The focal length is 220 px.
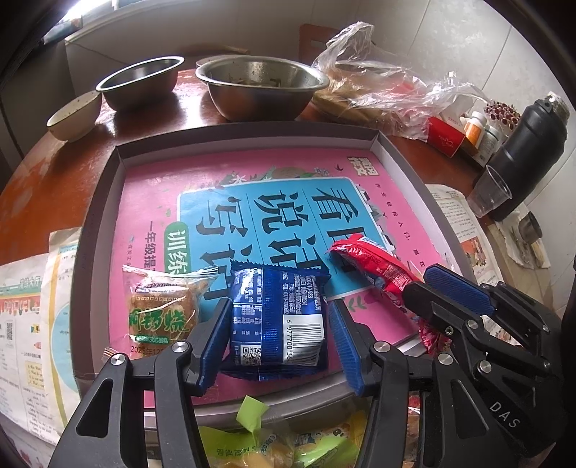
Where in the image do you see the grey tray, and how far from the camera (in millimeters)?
(104, 223), 136 millimeters

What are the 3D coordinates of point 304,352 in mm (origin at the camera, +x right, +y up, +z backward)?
(10, -52, -100)

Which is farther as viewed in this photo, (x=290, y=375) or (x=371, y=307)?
(x=371, y=307)

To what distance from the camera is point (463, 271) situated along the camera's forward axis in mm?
156

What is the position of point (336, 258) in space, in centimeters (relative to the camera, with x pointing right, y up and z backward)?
(4.0, -0.9, -16.5)

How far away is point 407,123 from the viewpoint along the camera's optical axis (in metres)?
0.26

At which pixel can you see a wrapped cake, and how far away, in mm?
(162,309), 99 mm

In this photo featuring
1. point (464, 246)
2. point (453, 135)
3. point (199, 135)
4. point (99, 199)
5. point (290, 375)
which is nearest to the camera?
point (290, 375)

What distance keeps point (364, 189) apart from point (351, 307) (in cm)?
12.4

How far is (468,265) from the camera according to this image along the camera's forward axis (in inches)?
5.92

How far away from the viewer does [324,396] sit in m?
0.09

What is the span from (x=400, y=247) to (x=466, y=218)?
0.567 ft

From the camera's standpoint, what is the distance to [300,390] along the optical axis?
11.5cm

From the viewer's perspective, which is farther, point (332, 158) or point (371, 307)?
point (332, 158)

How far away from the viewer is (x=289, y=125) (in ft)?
0.68

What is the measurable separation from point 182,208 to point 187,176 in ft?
0.12

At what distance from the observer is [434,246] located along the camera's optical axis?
187 mm

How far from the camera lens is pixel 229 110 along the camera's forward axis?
0.22 metres

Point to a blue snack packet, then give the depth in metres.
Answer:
(279, 313), 0.106 metres

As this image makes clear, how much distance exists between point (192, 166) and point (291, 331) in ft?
0.56
